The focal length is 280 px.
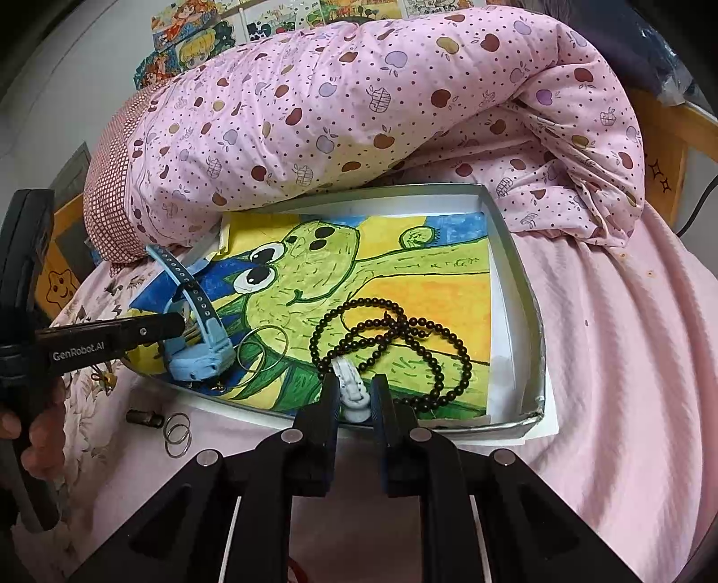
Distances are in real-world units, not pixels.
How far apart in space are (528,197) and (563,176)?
0.185ft

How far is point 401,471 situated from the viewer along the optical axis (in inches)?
2.63

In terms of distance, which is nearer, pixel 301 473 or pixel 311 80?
pixel 301 473

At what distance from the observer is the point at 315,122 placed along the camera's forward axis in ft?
0.67

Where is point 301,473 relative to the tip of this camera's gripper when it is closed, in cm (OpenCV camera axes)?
(-1.6, 0.8, -6.4)

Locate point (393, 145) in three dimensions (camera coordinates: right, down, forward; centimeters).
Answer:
(3.6, -15.6, 22.3)

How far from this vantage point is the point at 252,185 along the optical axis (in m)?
0.26

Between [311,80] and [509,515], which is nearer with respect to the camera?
[509,515]

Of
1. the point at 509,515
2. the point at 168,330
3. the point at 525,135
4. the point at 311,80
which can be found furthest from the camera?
the point at 525,135

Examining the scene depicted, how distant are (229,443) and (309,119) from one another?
0.27 metres

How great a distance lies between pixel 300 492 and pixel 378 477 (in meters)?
0.08

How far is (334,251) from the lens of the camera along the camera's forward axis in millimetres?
275

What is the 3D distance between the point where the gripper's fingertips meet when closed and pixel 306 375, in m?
0.06

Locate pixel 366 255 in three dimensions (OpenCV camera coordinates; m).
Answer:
(0.011, -0.054, 0.259)

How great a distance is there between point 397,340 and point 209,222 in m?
0.31

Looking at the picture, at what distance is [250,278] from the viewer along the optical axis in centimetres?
28.2

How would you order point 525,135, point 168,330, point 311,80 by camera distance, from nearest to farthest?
point 168,330, point 311,80, point 525,135

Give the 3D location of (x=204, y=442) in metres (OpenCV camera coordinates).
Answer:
(-0.107, 0.093, 0.160)

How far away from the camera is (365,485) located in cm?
12.6

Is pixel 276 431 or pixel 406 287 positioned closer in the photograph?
pixel 276 431

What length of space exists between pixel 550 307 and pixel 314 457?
193mm

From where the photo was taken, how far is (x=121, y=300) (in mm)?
341

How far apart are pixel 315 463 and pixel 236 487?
0.02m

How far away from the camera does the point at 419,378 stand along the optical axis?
0.16 meters

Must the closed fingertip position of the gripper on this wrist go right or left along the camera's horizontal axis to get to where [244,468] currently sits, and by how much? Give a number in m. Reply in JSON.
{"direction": "left", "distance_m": 0.033}

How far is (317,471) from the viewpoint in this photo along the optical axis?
6.7 cm

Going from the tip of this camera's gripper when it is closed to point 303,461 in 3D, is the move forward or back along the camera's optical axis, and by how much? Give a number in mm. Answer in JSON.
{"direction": "back", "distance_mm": 59}
